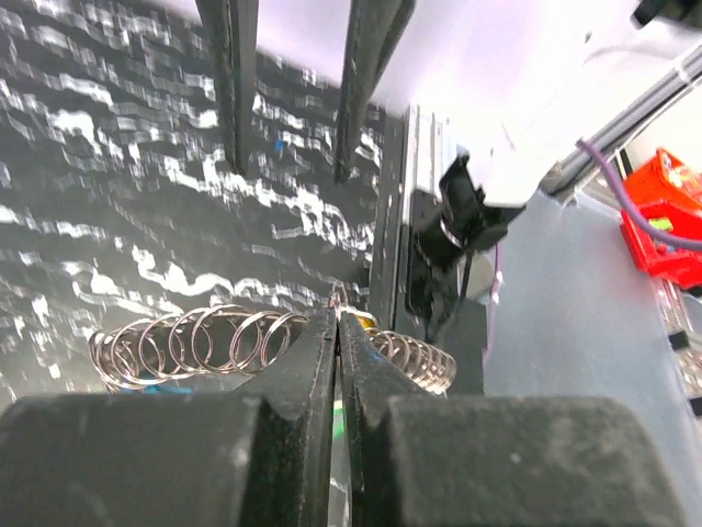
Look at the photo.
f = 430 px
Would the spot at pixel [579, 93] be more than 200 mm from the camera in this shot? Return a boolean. true
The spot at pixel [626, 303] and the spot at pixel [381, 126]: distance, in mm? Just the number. 495
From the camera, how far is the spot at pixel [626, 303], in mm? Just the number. 700
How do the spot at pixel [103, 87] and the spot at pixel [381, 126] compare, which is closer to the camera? spot at pixel [103, 87]
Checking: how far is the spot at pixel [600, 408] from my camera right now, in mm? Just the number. 33
